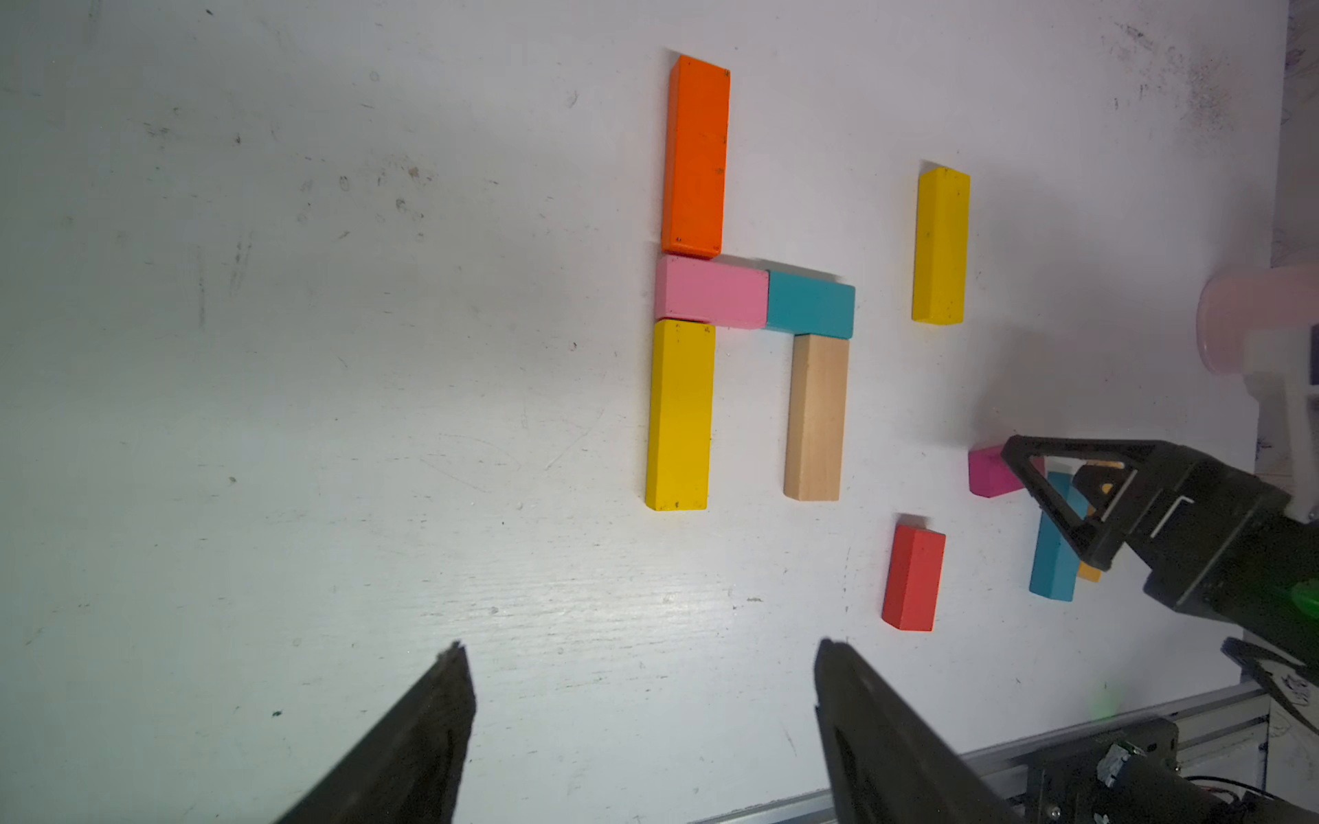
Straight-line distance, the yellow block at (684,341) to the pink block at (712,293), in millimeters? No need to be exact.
27 millimetres.
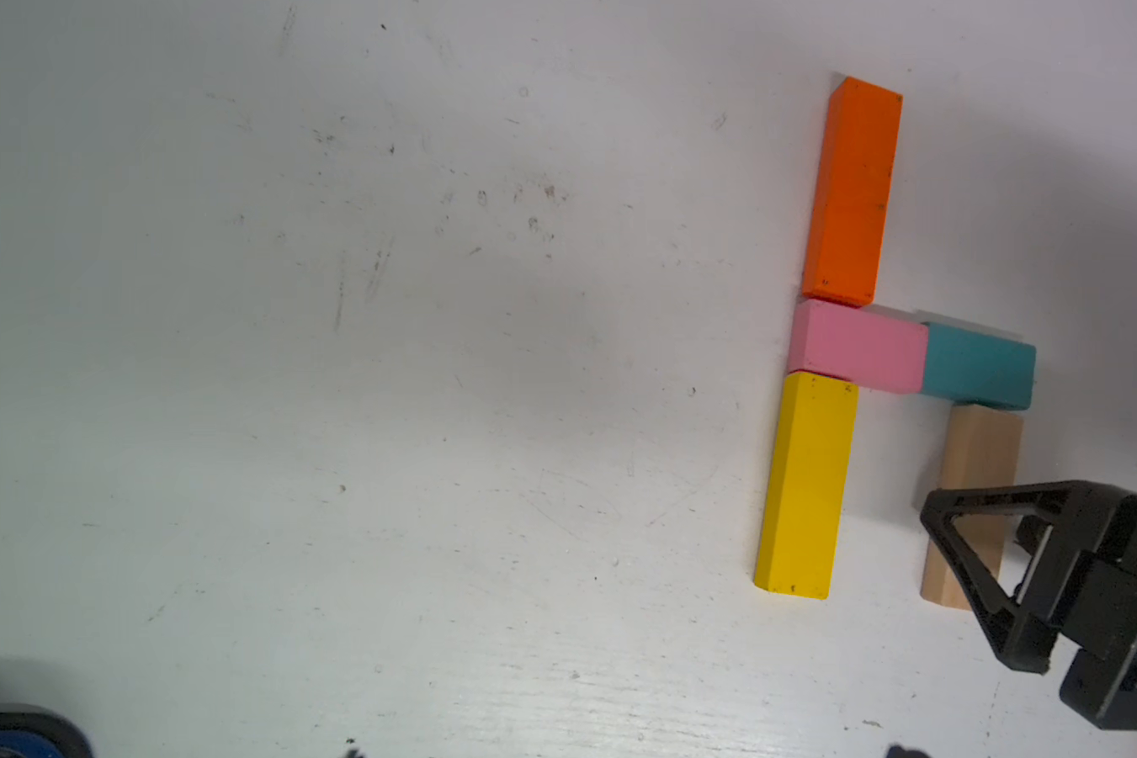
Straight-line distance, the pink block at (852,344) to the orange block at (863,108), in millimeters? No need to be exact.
96 millimetres.
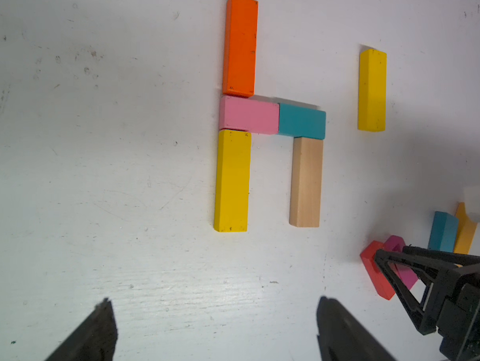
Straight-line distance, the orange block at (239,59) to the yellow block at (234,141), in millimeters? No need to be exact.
74 millimetres.
